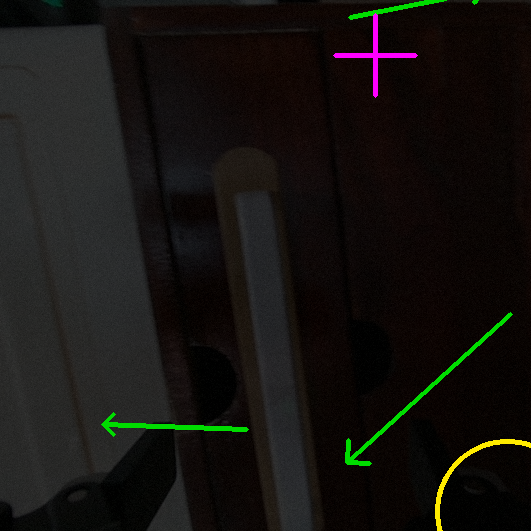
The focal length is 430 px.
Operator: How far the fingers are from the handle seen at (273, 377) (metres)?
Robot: 0.022 meters
